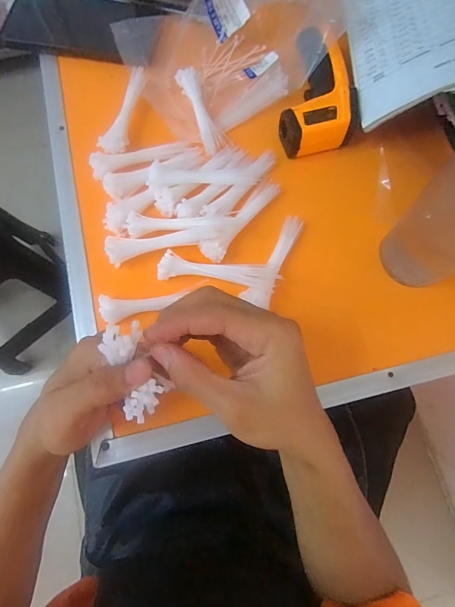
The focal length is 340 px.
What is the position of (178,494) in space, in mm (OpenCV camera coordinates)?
(-66, 257, 463)

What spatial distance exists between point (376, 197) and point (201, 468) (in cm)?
40.1

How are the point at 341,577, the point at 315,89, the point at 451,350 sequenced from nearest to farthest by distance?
the point at 341,577 → the point at 451,350 → the point at 315,89

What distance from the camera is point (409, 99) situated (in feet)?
0.985

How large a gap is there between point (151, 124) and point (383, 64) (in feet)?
0.761

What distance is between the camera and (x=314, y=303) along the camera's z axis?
0.316 m

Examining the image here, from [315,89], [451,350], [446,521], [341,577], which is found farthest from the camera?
[446,521]

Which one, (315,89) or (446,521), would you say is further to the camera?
(446,521)

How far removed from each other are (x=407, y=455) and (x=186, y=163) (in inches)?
48.96

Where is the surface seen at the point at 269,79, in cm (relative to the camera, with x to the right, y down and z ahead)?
(4.5, -24.3, 37.1)

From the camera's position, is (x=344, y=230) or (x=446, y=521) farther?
(x=446, y=521)

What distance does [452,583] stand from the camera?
1.074m

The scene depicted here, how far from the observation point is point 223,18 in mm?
366

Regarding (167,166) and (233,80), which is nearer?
(167,166)

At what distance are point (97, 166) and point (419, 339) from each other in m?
0.337

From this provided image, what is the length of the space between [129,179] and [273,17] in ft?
0.846

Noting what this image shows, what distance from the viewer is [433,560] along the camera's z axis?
1.136m

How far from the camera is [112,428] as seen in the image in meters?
0.275

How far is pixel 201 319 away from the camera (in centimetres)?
19.1

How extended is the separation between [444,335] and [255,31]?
1.250 ft

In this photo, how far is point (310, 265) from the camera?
0.323 m

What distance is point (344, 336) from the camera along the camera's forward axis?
306 millimetres

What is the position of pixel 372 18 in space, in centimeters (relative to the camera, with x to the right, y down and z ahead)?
(14.9, -29.4, 35.3)
